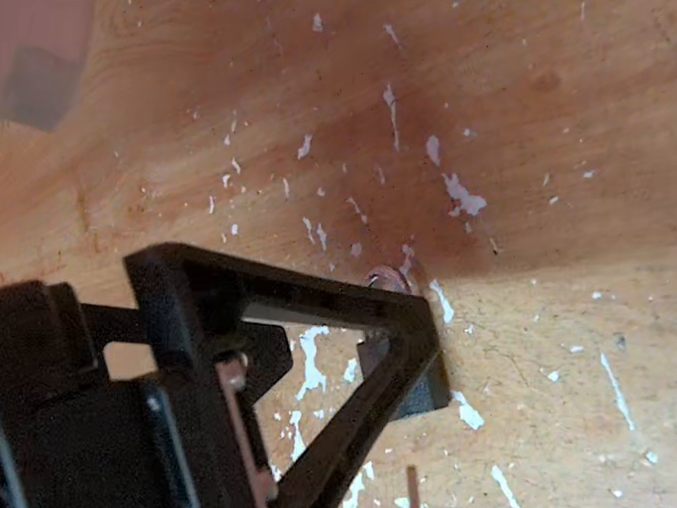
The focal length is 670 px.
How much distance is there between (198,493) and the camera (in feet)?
0.384

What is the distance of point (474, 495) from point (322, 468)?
0.089 metres

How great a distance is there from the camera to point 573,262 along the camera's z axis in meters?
0.180

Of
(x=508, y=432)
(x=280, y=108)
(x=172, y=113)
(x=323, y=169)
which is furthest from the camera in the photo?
(x=172, y=113)

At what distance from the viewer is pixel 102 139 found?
44.8 cm

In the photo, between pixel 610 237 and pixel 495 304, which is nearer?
pixel 610 237

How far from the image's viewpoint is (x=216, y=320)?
12.9 cm

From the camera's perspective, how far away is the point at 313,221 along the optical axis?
277 millimetres

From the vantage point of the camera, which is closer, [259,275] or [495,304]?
[259,275]

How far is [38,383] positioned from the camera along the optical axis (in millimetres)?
116

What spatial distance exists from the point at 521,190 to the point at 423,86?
2.08 inches

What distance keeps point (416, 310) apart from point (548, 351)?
0.046 m

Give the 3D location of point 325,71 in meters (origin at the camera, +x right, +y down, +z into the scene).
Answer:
(-0.003, -0.066, 0.268)

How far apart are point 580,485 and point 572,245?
0.212 feet

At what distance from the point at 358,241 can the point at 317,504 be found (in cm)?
12.9

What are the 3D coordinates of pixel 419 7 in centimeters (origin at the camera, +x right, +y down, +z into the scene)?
(2.9, -7.7, 22.7)

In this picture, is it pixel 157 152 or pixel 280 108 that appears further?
pixel 157 152

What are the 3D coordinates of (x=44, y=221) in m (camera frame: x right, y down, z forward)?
(-0.215, -0.021, 0.546)

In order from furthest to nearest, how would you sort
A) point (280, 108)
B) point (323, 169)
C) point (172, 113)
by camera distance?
point (172, 113)
point (280, 108)
point (323, 169)

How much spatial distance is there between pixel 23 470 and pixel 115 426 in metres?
0.015

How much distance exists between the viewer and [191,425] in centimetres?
11.8

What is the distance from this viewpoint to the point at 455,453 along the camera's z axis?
0.713ft

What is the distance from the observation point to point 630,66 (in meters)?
0.166
